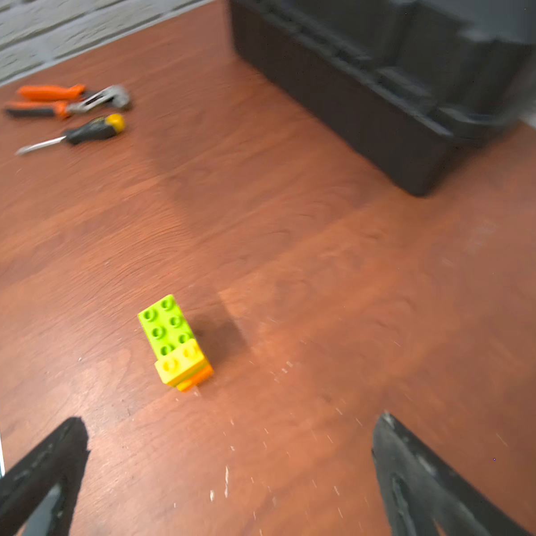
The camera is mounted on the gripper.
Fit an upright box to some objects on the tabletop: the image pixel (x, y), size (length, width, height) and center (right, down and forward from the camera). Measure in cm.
green and yellow toy brick: [180, 363], [6.5, 3.3, 7.7], [-7.5, 6.5, 25.4] cm

